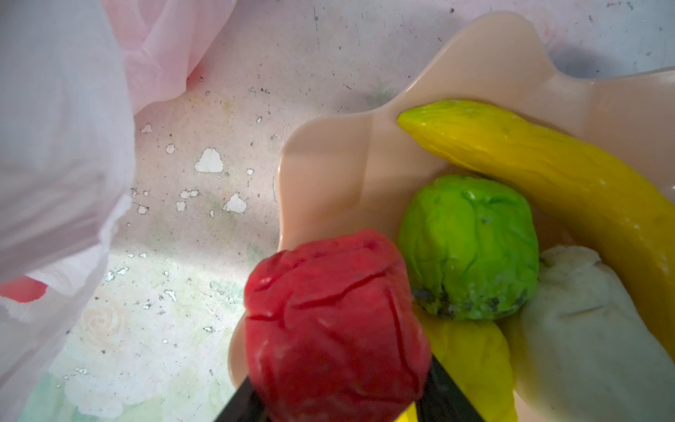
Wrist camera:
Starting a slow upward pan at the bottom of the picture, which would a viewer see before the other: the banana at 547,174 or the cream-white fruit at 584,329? the cream-white fruit
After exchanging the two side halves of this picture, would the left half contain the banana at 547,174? yes
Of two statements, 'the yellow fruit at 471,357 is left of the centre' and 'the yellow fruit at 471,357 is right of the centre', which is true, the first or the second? the second
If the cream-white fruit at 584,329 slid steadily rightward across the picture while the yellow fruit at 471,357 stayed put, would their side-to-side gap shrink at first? no
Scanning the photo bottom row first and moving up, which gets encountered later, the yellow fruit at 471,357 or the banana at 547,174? the banana
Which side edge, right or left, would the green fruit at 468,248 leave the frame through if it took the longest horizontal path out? left
